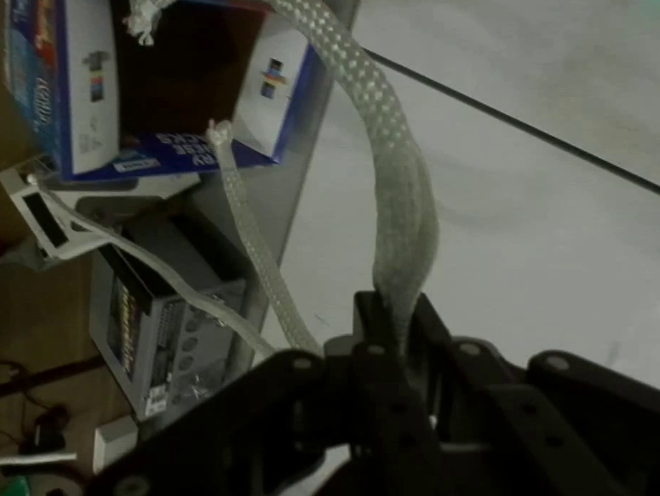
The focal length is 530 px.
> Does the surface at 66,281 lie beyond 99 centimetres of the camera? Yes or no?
No.
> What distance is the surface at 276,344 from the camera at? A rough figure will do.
75 centimetres.
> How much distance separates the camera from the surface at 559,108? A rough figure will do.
43 centimetres.
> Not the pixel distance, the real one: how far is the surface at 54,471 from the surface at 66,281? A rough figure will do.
45 centimetres.
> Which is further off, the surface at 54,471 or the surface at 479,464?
The surface at 54,471.
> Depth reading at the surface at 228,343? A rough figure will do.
78 centimetres.
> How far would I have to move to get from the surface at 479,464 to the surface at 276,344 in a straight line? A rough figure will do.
68 centimetres.
